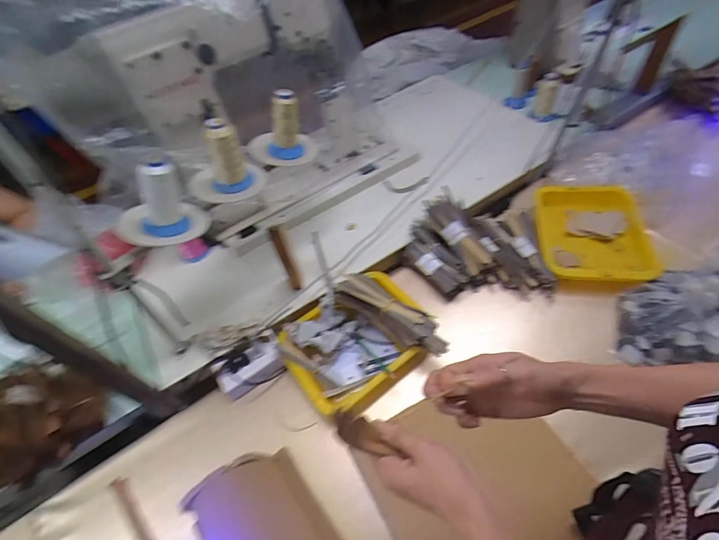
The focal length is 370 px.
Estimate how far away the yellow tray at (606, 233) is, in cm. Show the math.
Edges: (538, 242), (652, 242)
True span ~ 24.5 cm
Span in the image = 652 - 538 = 114 px
Distance from the camera = focal length * true span / span in the image = 370 * 24.5 / 114 = 79.5 cm
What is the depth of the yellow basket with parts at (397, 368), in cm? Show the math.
Edges: (300, 392), (411, 296)
True span ~ 26.3 cm
Span in the image = sqrt((411 - 300)**2 + (392 - 296)**2) = 147 px
Distance from the camera = focal length * true span / span in the image = 370 * 26.3 / 147 = 66.2 cm
